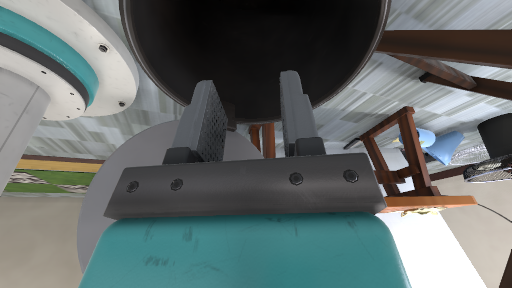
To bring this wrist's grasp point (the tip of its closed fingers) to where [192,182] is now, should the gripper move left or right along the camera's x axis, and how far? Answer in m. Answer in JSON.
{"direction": "left", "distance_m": 0.019}

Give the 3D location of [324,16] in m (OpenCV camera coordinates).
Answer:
(0.107, -0.199, 0.289)

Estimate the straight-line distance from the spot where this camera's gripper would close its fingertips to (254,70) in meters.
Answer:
0.26

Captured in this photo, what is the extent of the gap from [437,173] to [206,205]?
2873mm

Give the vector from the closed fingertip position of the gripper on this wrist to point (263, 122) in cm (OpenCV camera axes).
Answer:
(1.6, -0.5, 17.9)

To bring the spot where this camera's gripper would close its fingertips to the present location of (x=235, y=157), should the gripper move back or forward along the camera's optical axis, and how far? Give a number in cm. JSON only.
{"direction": "forward", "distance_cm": 16.2}

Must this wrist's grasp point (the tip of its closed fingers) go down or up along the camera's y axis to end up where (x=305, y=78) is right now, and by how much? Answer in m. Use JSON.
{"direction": "up", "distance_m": 0.076}

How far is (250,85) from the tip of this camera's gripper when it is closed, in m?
0.23

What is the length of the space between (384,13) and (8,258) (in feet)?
10.69

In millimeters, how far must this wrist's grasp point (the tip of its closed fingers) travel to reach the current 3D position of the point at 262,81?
232

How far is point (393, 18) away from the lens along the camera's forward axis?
20.07 inches

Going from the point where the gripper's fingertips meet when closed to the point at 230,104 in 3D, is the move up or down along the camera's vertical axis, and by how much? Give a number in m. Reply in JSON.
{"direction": "up", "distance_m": 0.035}

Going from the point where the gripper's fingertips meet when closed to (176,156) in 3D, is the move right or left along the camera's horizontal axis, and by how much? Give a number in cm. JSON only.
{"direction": "left", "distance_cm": 3.1}

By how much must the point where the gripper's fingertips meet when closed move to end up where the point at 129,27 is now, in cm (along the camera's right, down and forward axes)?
(-10.5, -6.9, 3.2)

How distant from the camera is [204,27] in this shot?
0.35 meters

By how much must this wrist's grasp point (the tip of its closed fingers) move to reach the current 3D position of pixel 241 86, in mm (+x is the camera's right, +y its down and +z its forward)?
(-23, -73, 209)

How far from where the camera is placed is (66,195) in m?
2.08

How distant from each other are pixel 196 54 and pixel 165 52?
78 millimetres

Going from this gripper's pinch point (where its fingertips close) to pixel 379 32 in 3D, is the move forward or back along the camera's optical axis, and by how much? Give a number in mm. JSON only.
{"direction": "forward", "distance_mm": 48}

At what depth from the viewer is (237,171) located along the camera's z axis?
0.07m
